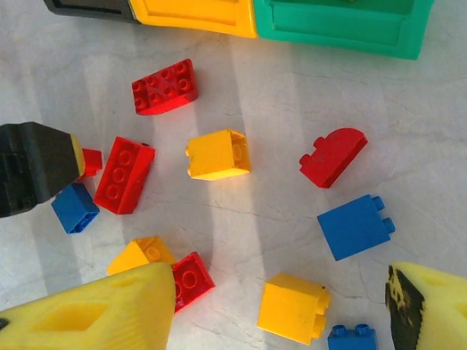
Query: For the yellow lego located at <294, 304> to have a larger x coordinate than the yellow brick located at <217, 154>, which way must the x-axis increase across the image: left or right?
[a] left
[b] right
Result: b
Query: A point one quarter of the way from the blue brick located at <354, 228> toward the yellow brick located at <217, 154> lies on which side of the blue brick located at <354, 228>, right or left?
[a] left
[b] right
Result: a
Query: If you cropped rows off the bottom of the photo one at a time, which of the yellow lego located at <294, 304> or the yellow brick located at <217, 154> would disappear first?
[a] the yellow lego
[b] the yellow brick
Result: a
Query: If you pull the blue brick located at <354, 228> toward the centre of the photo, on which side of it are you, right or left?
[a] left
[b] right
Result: a
